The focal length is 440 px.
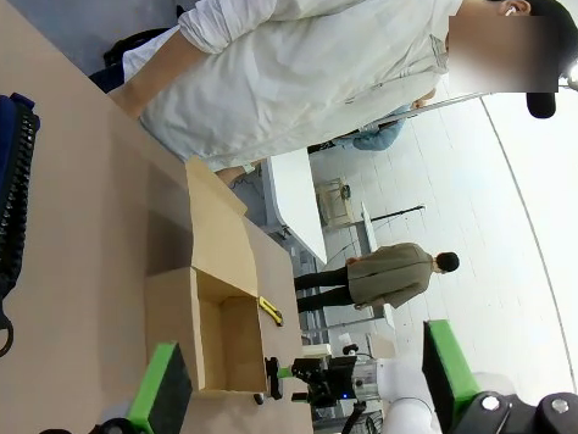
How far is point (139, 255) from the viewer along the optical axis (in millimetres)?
649

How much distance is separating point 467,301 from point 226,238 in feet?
12.619

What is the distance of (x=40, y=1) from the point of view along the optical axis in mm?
1493

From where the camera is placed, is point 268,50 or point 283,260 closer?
point 268,50

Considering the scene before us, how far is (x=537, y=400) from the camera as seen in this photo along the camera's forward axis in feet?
11.324

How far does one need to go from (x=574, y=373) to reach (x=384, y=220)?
255.2 cm

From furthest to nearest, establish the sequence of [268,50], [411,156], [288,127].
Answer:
[411,156] > [288,127] > [268,50]

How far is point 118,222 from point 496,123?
4740 mm

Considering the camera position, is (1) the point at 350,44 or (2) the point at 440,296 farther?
(2) the point at 440,296

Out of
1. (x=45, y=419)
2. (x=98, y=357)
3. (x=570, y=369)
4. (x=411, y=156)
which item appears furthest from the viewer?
(x=411, y=156)

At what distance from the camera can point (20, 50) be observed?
1.536 ft

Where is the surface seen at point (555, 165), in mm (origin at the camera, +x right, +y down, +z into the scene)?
(2815, -547, 4059)

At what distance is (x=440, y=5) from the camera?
702 millimetres

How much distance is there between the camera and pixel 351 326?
13.843ft

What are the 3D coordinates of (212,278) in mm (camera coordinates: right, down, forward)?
(-123, 99, 699)

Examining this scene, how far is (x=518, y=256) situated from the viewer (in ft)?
13.008

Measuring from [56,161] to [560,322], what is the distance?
4.366 meters

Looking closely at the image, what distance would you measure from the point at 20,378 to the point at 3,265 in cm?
14.9

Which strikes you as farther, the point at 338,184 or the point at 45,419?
the point at 338,184

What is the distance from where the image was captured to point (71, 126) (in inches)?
21.78

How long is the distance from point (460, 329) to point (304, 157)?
2.954 m

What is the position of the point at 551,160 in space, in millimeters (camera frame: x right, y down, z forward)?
(2788, -602, 4089)

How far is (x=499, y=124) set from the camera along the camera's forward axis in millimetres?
4450
